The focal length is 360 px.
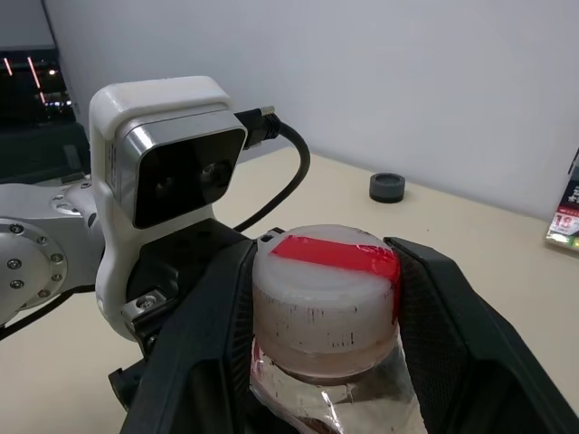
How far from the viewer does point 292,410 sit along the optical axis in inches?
3.99

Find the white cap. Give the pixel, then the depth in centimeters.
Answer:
[327,298], 7.9 centimeters

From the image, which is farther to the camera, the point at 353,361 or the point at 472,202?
the point at 472,202

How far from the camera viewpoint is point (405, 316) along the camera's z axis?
84 mm

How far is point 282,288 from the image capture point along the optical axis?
0.083 m

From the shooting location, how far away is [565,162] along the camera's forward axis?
52.2cm

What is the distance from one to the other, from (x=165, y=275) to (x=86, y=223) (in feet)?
0.275

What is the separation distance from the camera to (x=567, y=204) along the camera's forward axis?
47.8cm

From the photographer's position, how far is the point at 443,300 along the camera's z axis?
0.221ft

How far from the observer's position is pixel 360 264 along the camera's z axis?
88 millimetres

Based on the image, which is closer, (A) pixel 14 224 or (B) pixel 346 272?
(B) pixel 346 272

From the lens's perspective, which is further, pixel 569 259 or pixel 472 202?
pixel 472 202

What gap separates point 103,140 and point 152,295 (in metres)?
0.061

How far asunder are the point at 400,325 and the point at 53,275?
0.188 m

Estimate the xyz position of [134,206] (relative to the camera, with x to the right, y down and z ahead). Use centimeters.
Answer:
(-5.0, -0.4, 11.9)

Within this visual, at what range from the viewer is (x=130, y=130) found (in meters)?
0.106

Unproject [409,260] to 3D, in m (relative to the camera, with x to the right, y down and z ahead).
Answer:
(0.029, 0.010, 0.083)

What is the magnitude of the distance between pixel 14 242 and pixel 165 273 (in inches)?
3.83
